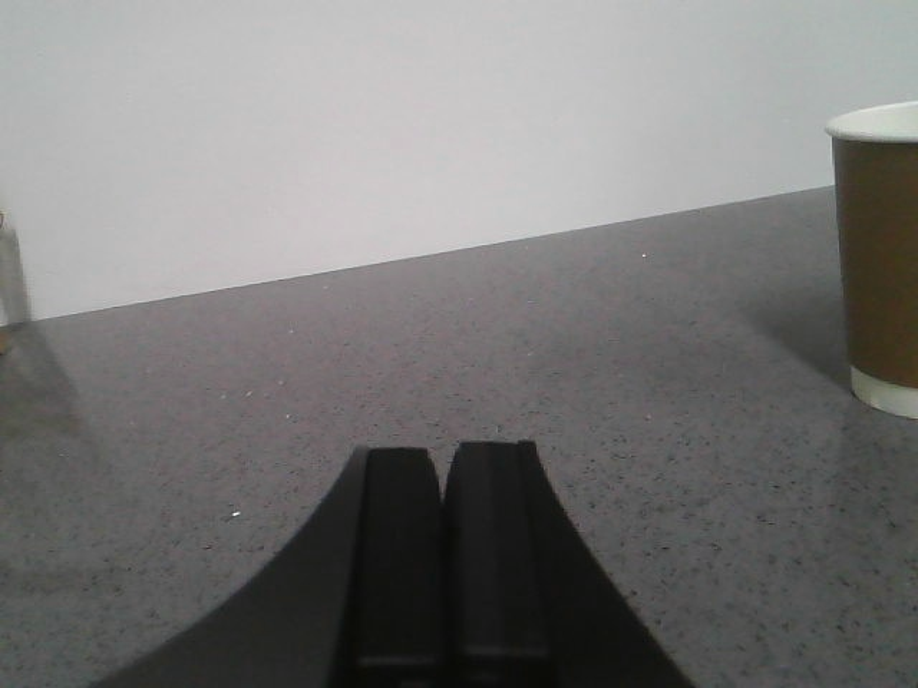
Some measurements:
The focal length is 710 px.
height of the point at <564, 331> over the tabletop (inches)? It's 0.0 in up.
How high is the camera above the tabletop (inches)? The camera is at 7.5 in.
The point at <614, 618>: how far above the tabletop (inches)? It's 5.2 in up.
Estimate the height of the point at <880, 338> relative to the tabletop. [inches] It's 1.4 in up.
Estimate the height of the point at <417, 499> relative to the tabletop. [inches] It's 5.2 in up.
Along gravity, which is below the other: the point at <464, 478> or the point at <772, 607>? The point at <772, 607> is lower.
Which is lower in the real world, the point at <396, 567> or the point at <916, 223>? It's the point at <916, 223>.
